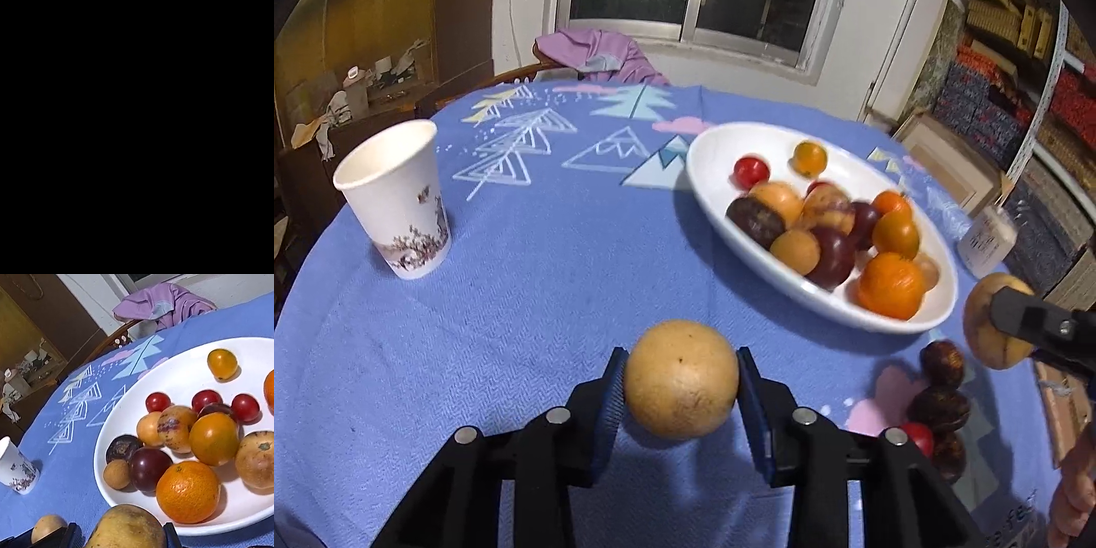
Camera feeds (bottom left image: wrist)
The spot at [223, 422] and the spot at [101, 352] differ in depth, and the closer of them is the spot at [223, 422].
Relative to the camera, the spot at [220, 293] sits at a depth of 1138 mm.
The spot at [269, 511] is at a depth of 122 mm.
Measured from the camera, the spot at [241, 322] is 389 mm away.
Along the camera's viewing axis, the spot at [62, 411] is 539 mm out.
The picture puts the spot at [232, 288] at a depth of 1099 mm.
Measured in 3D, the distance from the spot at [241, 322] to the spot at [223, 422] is 307 mm.
